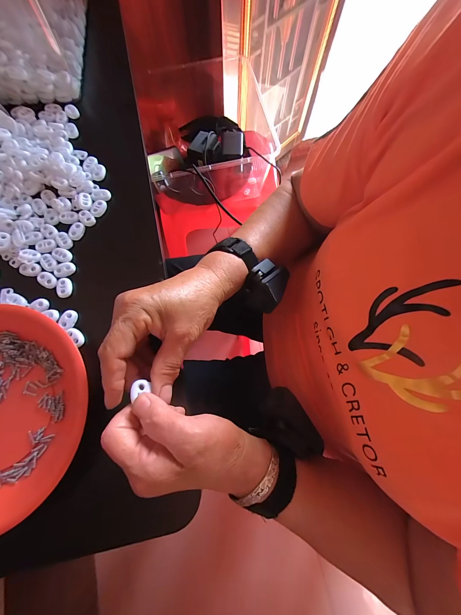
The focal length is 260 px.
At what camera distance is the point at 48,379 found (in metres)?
0.254

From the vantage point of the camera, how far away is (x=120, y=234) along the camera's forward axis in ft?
1.637

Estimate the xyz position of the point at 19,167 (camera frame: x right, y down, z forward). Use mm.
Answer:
(-248, -165, 300)

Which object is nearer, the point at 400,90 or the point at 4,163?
the point at 400,90

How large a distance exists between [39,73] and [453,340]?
527 mm

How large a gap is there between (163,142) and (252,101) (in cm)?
27.6

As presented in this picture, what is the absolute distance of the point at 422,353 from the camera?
16.3 cm

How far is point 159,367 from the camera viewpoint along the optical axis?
208 millimetres

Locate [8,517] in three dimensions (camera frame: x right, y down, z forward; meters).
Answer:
(-0.179, 0.170, 0.206)

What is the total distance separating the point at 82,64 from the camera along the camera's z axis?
35.8cm

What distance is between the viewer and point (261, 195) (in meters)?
0.653

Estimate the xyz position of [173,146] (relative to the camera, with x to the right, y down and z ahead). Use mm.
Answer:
(-142, -398, 629)

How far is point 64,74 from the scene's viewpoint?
33.9cm

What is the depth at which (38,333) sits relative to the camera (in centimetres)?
25.5

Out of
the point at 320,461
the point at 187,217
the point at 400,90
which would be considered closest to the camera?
the point at 400,90

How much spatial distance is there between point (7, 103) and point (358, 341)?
520 millimetres

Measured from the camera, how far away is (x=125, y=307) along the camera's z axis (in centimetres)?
19.6

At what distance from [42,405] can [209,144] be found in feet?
1.997

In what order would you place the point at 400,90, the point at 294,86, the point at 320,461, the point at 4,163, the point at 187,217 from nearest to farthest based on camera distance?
1. the point at 400,90
2. the point at 320,461
3. the point at 4,163
4. the point at 187,217
5. the point at 294,86

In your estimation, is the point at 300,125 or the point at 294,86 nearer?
the point at 294,86

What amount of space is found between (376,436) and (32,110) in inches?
21.06

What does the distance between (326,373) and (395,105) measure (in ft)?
0.655
